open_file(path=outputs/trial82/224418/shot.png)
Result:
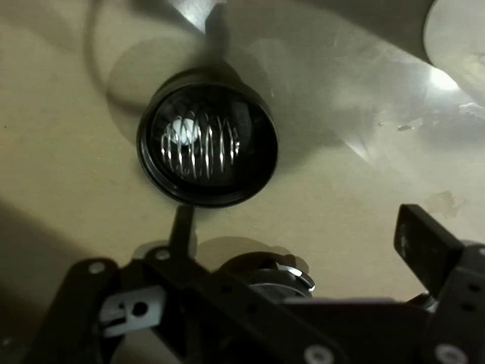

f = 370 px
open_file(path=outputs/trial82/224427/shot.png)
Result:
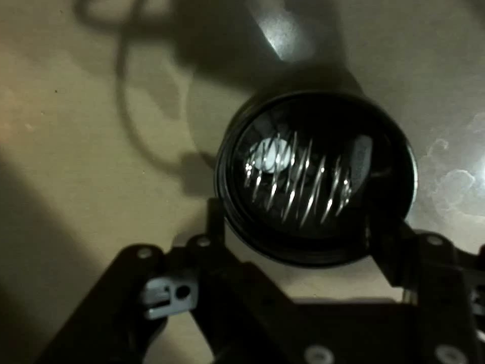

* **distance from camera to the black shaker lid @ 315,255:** 19.9cm
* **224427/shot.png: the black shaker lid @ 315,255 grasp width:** 9.4cm
